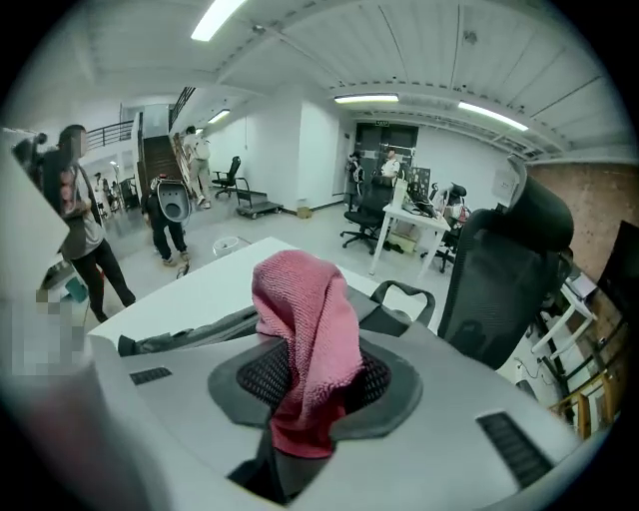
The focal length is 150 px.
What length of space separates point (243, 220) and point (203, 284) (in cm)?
290.8

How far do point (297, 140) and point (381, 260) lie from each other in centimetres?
272.3

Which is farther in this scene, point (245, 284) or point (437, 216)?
point (437, 216)

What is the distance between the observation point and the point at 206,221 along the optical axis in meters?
2.722

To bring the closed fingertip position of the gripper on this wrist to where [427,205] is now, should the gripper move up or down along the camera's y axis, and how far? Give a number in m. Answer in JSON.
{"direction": "up", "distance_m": 0.470}

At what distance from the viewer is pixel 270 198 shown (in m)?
3.585

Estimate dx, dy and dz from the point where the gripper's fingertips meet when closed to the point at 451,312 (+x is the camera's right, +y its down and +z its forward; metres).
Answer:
(0.307, 0.081, 0.150)

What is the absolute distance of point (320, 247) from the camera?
216.9 cm

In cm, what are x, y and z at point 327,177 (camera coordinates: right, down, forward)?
(30.2, -197.7, 371.5)

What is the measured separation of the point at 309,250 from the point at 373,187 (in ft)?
4.892

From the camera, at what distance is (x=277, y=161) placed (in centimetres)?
302.3

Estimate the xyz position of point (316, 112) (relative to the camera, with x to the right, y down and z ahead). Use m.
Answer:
(-0.008, -2.977, 2.523)

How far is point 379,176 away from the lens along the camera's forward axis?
2.186 m

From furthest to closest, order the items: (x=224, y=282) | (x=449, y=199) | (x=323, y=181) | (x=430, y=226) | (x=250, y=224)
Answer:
(x=323, y=181) > (x=250, y=224) > (x=449, y=199) > (x=430, y=226) > (x=224, y=282)

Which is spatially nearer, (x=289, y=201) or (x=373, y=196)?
(x=373, y=196)

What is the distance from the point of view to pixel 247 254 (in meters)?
0.475

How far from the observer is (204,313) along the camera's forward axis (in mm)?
268

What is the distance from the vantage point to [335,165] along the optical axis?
381.5cm

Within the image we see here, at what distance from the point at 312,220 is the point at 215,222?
2001 millimetres

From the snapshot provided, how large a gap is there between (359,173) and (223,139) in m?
4.436

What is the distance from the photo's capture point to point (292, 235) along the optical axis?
2.439m

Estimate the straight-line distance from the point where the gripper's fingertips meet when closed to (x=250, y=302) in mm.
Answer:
256

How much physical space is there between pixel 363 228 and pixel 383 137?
3.627 metres

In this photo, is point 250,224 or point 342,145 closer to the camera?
point 250,224

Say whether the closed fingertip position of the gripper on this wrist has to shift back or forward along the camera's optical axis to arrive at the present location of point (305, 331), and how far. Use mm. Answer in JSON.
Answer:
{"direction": "back", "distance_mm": 31}

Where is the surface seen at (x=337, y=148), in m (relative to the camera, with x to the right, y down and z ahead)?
(0.585, -2.837, 3.613)

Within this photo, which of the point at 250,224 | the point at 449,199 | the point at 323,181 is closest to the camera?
the point at 449,199
